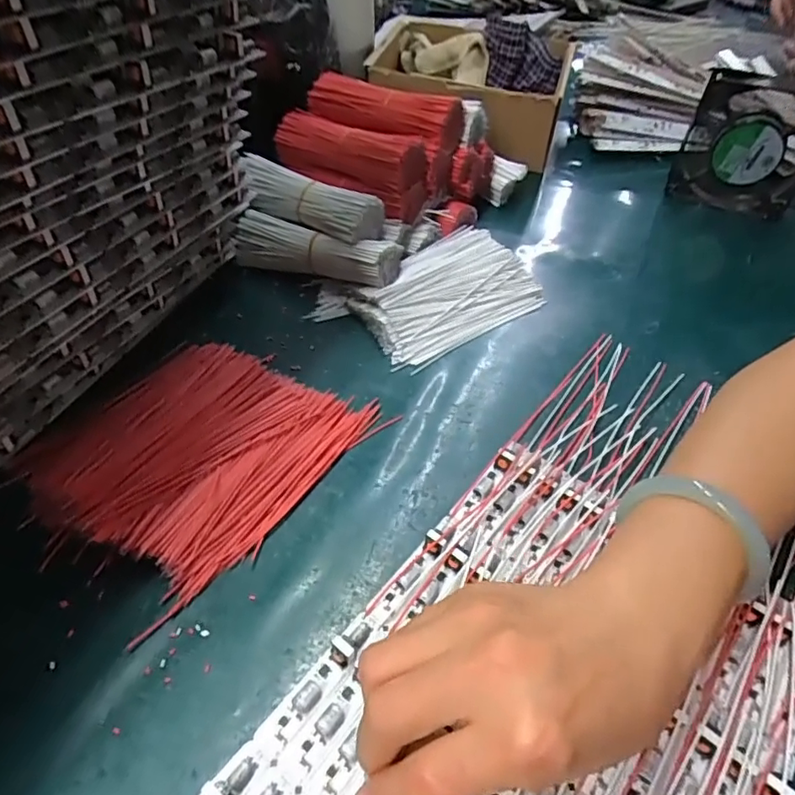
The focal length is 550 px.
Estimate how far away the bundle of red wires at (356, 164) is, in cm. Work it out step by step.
Endpoints: (275, 137), (426, 185)
Actual size ≈ 14.2 cm
Size in the image = √((426 − 275)² + (185 − 137)²) = 158 px
Depth = focal length × actual size / size in the image = 550 × 14.2 / 158 = 49.4 cm
